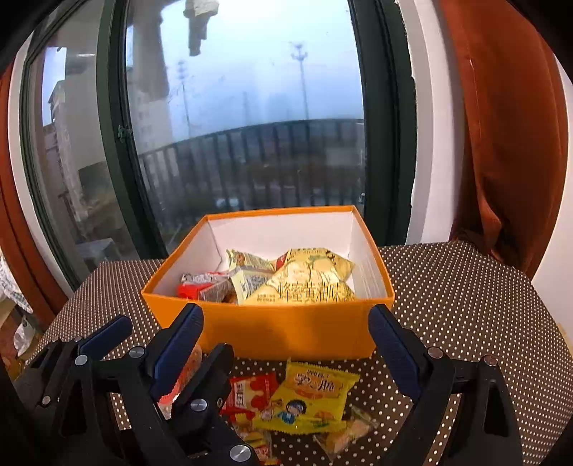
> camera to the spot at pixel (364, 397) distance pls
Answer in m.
0.207 m
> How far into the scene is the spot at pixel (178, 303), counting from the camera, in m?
0.221 m
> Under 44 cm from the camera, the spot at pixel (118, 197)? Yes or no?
no
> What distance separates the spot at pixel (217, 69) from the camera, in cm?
43.2 cm
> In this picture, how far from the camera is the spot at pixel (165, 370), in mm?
66 mm
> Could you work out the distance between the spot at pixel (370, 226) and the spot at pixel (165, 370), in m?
0.662 m
